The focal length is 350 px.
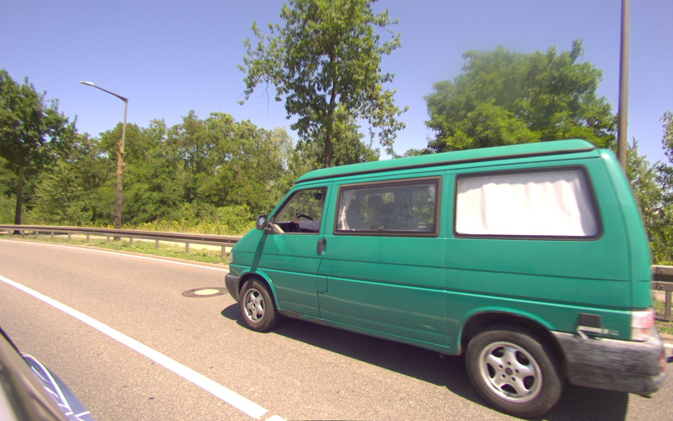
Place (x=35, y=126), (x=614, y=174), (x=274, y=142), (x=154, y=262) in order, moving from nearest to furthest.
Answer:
1. (x=614, y=174)
2. (x=154, y=262)
3. (x=35, y=126)
4. (x=274, y=142)

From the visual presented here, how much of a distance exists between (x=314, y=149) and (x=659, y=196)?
24.9m

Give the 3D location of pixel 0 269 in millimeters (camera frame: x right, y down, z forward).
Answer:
(-8924, 1575, 9436)

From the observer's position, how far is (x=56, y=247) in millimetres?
15496

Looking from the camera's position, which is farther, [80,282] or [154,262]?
[154,262]

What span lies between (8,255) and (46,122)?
12796mm

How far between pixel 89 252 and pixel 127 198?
20.7m

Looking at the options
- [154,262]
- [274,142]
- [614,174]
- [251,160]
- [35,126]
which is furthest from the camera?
[274,142]

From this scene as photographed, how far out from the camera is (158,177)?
114 feet

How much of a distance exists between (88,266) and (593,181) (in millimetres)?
11543

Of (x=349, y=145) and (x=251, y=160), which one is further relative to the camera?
(x=251, y=160)

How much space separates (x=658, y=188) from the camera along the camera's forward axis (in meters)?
2.13

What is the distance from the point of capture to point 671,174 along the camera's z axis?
212 centimetres

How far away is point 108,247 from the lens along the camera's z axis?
14193 mm

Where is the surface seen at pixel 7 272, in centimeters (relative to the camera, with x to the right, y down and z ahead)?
(-824, 157, 889)

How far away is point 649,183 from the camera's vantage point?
2.17 m

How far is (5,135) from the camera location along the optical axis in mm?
21387

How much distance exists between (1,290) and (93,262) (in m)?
3.79

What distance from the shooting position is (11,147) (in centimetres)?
2133

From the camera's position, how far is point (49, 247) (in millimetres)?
15407

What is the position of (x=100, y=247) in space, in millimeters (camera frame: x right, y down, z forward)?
(-9359, 1520, 14150)

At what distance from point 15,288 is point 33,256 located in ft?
21.4

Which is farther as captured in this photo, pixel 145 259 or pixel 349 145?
pixel 349 145
